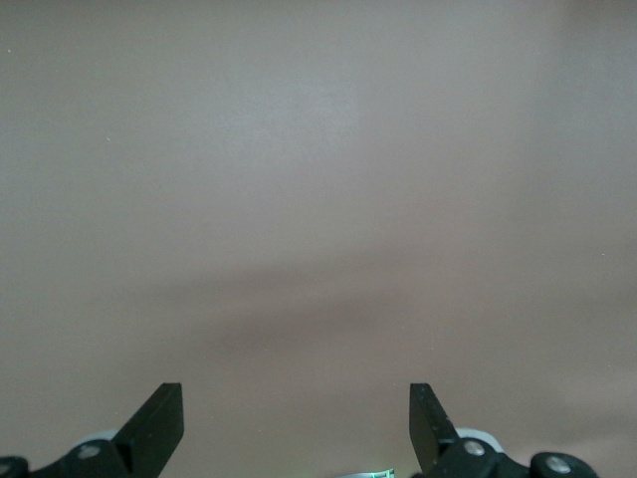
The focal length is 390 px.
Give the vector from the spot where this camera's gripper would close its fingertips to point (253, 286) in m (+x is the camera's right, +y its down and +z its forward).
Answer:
(-0.102, 0.008, 0.469)

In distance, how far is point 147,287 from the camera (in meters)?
0.62

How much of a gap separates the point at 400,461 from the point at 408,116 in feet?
2.04

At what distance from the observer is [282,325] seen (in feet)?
2.13

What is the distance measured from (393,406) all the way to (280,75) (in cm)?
59.4

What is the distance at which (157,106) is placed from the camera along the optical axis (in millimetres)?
570

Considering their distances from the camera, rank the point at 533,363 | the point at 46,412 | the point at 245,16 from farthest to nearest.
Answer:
the point at 533,363 → the point at 46,412 → the point at 245,16

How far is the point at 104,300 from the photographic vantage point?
2.010ft

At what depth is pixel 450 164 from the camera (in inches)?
24.75

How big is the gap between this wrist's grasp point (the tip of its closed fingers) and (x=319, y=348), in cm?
51.2

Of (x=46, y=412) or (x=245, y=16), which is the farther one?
(x=46, y=412)

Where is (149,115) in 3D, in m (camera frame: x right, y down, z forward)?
(-0.256, -0.191, 0.571)

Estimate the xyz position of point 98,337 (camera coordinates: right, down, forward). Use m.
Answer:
(-0.363, 0.152, 0.622)

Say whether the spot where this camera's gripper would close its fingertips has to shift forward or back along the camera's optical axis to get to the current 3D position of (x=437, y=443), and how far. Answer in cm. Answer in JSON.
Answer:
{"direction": "back", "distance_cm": 4.9}

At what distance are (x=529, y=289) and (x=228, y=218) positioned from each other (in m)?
0.54

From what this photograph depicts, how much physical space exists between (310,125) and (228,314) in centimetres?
33.0

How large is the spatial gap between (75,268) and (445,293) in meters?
0.61

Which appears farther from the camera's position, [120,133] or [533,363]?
[533,363]

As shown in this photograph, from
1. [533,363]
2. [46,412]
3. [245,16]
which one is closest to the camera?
[245,16]

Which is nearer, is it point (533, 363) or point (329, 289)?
point (329, 289)

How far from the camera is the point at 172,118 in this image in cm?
57.5

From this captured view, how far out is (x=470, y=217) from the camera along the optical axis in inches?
25.52

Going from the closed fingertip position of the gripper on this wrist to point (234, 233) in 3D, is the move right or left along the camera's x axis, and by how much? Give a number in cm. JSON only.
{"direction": "left", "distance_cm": 12.8}

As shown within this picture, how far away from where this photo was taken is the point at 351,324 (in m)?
0.66

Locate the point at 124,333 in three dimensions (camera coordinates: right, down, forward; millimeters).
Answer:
(-321, 146, 625)

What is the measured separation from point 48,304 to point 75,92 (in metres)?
0.33

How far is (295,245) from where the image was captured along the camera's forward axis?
627 millimetres
